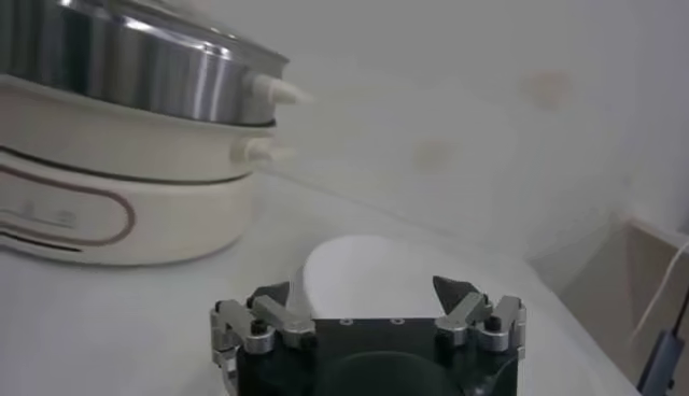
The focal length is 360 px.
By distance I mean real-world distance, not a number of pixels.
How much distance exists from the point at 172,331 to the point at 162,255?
8.1 centimetres

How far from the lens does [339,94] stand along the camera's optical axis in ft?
2.280

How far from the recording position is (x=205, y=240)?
359mm

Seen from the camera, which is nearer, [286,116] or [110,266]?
[110,266]

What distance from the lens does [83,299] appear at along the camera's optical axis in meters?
0.281

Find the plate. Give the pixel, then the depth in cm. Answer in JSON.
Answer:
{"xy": [366, 273], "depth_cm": 45.0}

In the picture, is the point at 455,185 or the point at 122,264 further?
the point at 455,185

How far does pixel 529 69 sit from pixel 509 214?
0.907ft

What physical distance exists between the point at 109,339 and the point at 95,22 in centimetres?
22.3

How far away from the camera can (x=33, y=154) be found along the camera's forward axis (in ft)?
0.875

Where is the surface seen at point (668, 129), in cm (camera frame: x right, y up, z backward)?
(58.5, 13.7, -64.1)

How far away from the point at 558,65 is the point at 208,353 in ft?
2.319

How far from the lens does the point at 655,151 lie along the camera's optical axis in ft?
2.141

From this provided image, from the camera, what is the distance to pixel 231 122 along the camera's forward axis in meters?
0.327

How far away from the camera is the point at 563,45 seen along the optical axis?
622 mm

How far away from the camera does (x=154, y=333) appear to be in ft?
0.893

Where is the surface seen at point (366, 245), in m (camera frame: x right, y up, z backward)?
(0.027, -0.057, -0.490)

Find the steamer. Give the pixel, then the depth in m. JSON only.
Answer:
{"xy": [129, 81], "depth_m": 0.261}

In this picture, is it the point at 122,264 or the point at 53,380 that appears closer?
the point at 53,380
